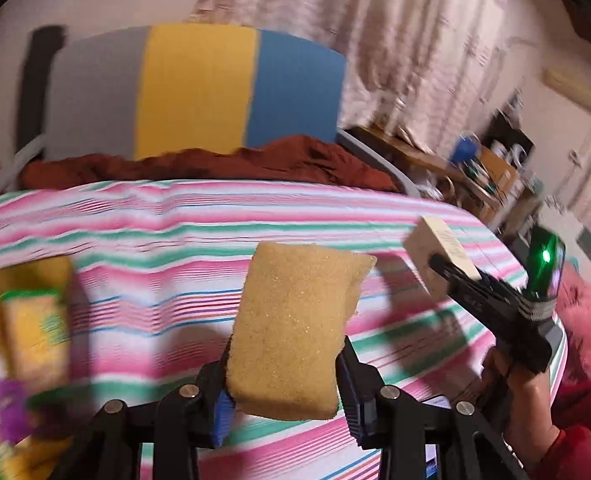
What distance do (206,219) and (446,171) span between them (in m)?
1.133

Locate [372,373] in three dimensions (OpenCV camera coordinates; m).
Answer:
(0.028, 0.047, 0.081)

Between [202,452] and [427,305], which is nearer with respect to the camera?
[202,452]

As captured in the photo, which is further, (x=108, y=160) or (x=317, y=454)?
(x=108, y=160)

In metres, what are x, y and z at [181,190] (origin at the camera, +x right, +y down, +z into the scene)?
(-0.165, -0.076, 0.351)

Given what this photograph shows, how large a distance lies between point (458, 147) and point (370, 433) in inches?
81.56

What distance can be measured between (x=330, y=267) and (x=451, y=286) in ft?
0.530

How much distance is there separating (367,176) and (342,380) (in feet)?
2.222

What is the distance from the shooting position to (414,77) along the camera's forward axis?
1.011 metres

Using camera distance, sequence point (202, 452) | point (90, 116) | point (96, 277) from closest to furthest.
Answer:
point (202, 452) < point (96, 277) < point (90, 116)

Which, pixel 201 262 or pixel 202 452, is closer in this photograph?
pixel 202 452

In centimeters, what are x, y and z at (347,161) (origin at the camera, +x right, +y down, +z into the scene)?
(15.1, -23.0, 72.0)

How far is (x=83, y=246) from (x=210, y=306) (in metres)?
0.169

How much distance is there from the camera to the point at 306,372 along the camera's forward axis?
87 millimetres

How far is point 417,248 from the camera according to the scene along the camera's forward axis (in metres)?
0.292

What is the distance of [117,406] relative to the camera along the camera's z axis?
0.055m

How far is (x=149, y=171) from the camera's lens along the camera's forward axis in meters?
0.363

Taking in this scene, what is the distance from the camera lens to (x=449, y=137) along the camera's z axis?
138.5cm

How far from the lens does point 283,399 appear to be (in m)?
0.080

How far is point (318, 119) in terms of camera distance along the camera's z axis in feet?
3.074

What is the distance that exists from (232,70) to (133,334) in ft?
2.794

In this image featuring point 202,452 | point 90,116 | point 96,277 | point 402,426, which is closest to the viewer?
point 402,426

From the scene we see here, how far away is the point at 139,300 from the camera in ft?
0.648
